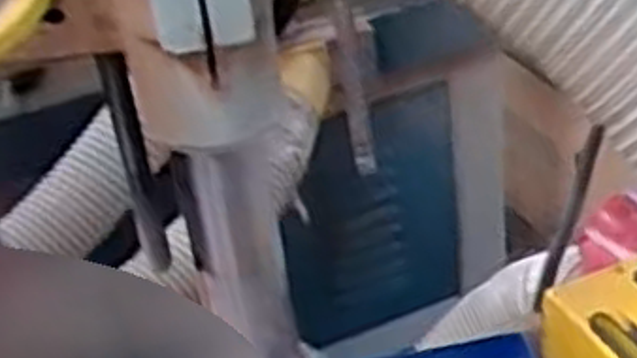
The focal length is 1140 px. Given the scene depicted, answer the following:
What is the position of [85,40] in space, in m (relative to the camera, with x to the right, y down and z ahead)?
(-0.125, -0.075, 0.656)

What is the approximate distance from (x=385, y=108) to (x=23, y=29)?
3.588 feet

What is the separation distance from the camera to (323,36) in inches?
60.56

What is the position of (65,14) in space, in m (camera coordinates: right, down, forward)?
(-0.132, -0.087, 0.638)

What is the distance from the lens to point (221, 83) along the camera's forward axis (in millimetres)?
661

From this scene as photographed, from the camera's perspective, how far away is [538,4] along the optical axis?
0.674m

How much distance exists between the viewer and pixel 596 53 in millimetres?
673

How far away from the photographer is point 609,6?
0.681 m

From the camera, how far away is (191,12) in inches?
24.46

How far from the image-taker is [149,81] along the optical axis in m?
0.664

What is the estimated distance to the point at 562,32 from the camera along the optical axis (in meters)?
0.681

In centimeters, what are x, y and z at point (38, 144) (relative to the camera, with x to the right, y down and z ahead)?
(-31.8, -3.9, 138.5)

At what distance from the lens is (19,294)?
0.890 metres
